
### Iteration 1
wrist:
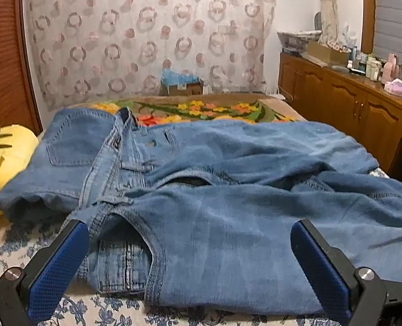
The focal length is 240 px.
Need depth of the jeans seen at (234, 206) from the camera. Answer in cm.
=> It's roughly 30.0 cm from the lens.
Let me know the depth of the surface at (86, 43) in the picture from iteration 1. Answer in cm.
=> 169.9 cm from the camera.

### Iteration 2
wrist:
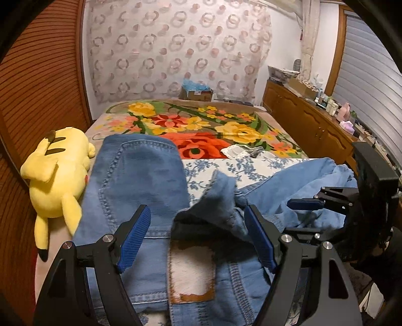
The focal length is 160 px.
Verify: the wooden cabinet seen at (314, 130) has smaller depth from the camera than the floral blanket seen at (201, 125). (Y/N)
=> N
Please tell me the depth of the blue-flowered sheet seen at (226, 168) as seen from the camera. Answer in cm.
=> Around 30.5 cm.
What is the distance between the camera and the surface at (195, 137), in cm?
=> I'd say 83.3 cm.
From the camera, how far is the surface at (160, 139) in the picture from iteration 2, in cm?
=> Somewhere near 23.6 cm.
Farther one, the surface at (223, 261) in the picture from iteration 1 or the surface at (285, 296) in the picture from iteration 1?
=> It would be the surface at (223, 261) in the picture from iteration 1.

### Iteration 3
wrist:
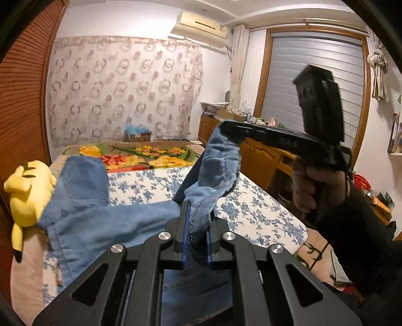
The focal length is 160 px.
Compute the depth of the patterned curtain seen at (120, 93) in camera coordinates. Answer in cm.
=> Around 163.9 cm.
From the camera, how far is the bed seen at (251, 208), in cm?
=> I'd say 42.9 cm.
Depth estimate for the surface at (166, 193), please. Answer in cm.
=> Somewhere near 42.5 cm.
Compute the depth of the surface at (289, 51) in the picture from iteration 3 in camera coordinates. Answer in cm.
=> Roughly 127.9 cm from the viewpoint.
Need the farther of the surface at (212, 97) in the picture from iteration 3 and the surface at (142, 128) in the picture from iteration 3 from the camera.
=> the surface at (212, 97) in the picture from iteration 3

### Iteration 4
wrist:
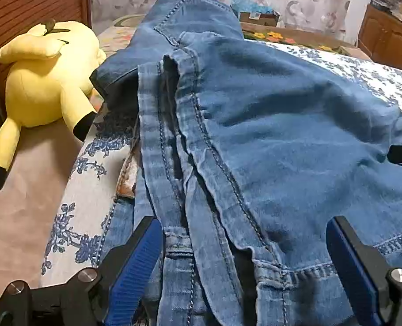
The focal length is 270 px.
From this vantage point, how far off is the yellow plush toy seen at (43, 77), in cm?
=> Its depth is about 46.7 cm.
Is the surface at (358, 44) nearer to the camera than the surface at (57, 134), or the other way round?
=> The surface at (57, 134), by the look of it.
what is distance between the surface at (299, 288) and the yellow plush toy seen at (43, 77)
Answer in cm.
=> Best guess: 55.9 cm.
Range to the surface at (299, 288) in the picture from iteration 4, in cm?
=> Estimated at 11.2 cm.
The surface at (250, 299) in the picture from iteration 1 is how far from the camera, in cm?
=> That's 19.6 cm.
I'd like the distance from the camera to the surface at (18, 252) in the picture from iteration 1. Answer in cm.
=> Approximately 22.9 cm.
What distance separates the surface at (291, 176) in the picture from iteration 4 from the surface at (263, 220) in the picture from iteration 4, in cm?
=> About 3.2 cm apart.
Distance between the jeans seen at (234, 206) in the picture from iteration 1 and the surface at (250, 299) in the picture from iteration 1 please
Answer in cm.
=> About 12.6 cm, straight-line.
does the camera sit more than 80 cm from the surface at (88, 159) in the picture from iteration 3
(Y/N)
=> N
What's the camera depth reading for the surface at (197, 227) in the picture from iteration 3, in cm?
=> Depth: 9.5 cm.
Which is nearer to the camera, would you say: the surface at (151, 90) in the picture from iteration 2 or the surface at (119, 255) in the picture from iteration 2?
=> I'd say the surface at (119, 255) in the picture from iteration 2.
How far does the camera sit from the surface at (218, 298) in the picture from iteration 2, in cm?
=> Estimated at 11.8 cm.
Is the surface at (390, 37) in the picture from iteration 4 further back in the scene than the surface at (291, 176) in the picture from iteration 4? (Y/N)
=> Y
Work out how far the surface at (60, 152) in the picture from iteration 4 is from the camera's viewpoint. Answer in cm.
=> That's 51.7 cm.
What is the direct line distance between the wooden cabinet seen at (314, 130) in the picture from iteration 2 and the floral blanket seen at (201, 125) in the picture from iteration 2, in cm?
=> Just about 113.4 cm.
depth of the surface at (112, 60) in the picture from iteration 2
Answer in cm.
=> The depth is 125.0 cm.
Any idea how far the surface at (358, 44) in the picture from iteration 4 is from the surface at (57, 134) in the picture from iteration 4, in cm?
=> About 235.6 cm apart.
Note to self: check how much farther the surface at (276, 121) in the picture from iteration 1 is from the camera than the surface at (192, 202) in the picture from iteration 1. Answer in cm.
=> Depth difference is 95.3 cm.
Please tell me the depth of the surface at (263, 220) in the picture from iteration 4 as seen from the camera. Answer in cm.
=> About 12.9 cm.
